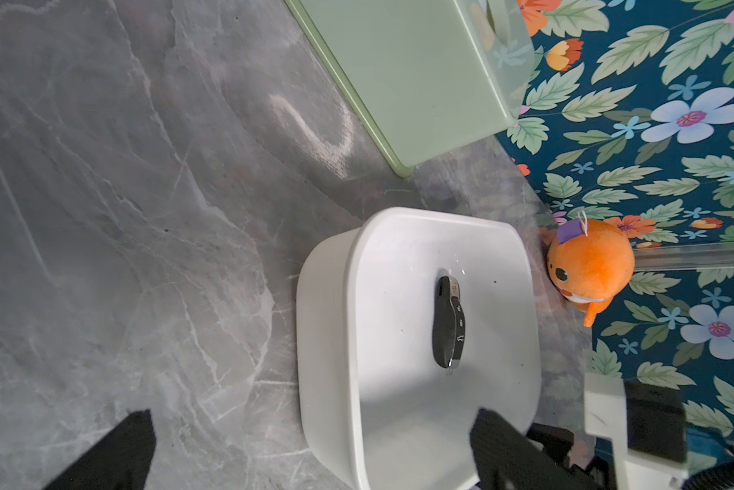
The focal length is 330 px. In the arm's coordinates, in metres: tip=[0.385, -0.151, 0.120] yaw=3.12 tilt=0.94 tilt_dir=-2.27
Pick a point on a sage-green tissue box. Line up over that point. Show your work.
Sage-green tissue box: at (406, 12)
Spot straight below the gripper: (189, 377)
Error right in the image ≈ 0.092 m
Error up in the image ≈ 0.208 m
Image right, in the arm's axes = (cos(yaw), sin(yaw)) = (cos(3.12), sin(3.12)) = (-1.000, 0.022)
Image up, in the arm's axes = (-sin(yaw), cos(yaw)) = (-0.022, -1.000)
Move = error right × image right + error up × image up = 0.092 × (-1.000, 0.022) + 0.208 × (-0.022, -1.000) = (-0.097, -0.206) m
Target = tip + move = (0.385, -0.151) + (-0.097, -0.206) = (0.288, -0.357) m
Distance to move = √((-0.097)² + (-0.206)²) = 0.228 m
Already lined up (within 0.02 m)? 0.228 ≥ 0.02, so no
